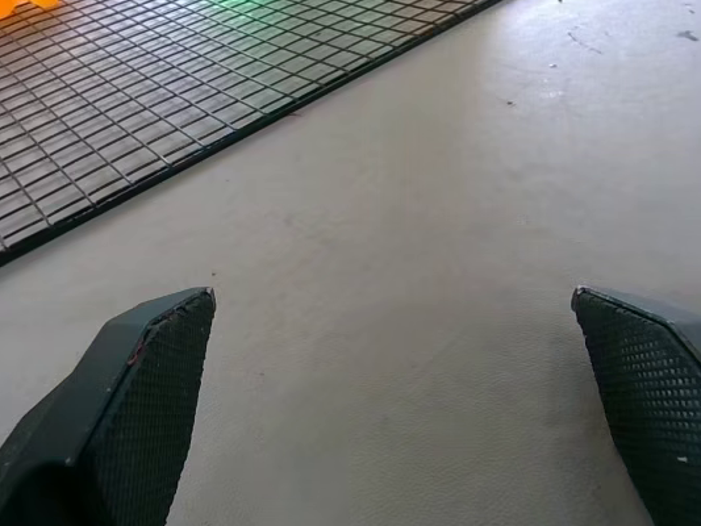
**Question:** Estimate the camera's range to the surface at column 311, row 88.
**Answer:** Approx. 20.4 centimetres

**Question:** Find the depth of the surface at column 154, row 393.
**Answer:** Approx. 7.2 centimetres

**Question:** Checking: how far is the surface at column 69, row 247 from my camera right now?
**Answer:** Approx. 15.4 centimetres

**Question:** Depth to the surface at column 545, row 183, please.
**Answer:** Approx. 14.9 centimetres

**Question:** Depth of the surface at column 400, row 192 from the viewer?
**Answer:** Approx. 15.4 centimetres

**Question:** How far apart, point to point, are the surface at column 69, row 247 and the surface at column 604, row 133?
**Answer:** Approx. 16.9 centimetres

**Question:** Length of the straight line joining the surface at column 545, row 183 and the surface at column 400, row 192?
**Answer:** Approx. 4.1 centimetres

**Question:** Calculate the distance from the surface at column 634, row 113 to the surface at column 154, row 393.
**Answer:** Approx. 17.0 centimetres

